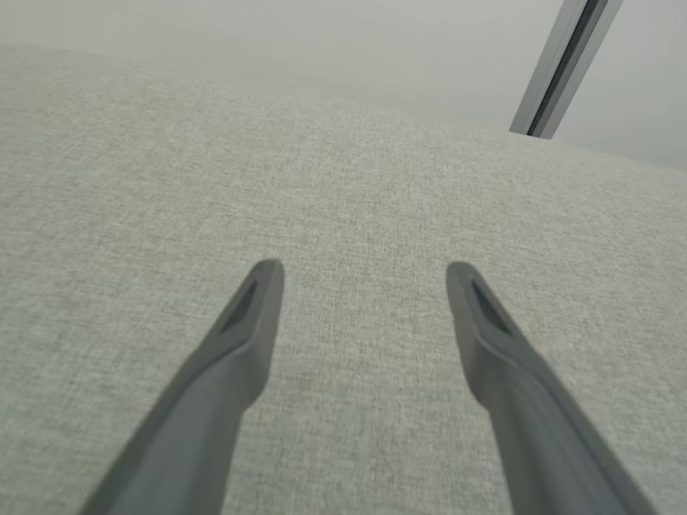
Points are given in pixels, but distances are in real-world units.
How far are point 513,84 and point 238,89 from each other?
42.6 cm

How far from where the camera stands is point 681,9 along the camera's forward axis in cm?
49.6

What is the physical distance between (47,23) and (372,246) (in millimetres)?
653

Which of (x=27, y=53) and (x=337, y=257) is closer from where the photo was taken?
(x=337, y=257)

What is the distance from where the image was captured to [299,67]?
598 millimetres

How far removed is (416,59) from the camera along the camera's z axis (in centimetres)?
57.4

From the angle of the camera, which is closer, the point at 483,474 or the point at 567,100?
the point at 483,474

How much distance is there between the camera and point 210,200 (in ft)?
0.673

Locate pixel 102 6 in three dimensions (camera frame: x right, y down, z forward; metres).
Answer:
(-0.313, -0.328, 0.573)

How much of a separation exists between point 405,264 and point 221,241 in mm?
77

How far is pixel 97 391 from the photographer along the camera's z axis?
0.434 feet

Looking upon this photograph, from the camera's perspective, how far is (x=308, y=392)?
139 mm

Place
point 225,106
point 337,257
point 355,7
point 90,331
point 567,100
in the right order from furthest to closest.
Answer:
point 567,100
point 355,7
point 225,106
point 337,257
point 90,331

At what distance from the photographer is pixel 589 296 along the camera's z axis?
186mm

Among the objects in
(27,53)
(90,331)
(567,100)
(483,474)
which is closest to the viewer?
(483,474)

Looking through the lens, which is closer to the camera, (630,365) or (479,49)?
(630,365)

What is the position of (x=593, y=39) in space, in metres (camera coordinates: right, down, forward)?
(0.334, -0.293, 0.543)

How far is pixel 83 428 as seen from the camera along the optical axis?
12.4 cm

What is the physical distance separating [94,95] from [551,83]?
56.6cm

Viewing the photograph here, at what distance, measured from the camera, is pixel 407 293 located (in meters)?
0.174

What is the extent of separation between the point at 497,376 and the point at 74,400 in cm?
11.9

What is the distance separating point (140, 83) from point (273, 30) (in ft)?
1.058

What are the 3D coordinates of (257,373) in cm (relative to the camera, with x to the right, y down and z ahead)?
(-1.6, 2.2, 8.4)
